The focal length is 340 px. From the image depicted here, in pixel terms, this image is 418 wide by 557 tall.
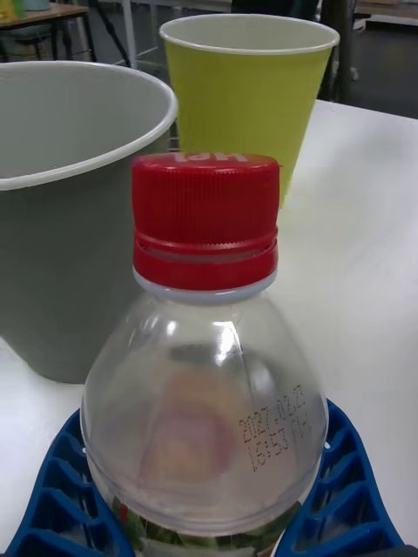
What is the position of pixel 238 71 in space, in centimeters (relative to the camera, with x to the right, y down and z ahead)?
(3.1, -21.1, 34.4)

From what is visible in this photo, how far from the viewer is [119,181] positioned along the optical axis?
0.631 ft

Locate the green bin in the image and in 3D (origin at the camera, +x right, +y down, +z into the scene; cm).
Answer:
(249, 96), at (4.5, -19.7, 36.4)

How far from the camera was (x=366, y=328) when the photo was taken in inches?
15.08

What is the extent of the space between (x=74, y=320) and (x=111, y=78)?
0.205m

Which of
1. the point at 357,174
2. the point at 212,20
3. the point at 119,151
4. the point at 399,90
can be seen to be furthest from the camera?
the point at 399,90

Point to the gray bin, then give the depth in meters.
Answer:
(52,226), 0.188 meters

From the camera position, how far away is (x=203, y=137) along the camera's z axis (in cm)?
41.8

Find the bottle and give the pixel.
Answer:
(205,374)

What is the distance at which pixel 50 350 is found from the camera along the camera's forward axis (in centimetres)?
28.3

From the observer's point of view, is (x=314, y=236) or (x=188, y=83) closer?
(x=188, y=83)

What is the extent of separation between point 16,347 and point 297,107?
38.6 cm

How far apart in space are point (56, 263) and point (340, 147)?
0.673 meters

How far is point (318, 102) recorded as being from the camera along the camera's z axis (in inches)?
35.11

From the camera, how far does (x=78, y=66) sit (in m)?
0.291

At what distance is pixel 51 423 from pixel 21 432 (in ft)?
0.085

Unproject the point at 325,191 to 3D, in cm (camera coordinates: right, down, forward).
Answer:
(20.1, -15.1, 58.2)

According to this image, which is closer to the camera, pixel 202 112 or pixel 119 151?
pixel 119 151

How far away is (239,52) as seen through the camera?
329 mm

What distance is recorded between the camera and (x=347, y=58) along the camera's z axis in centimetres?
107.7
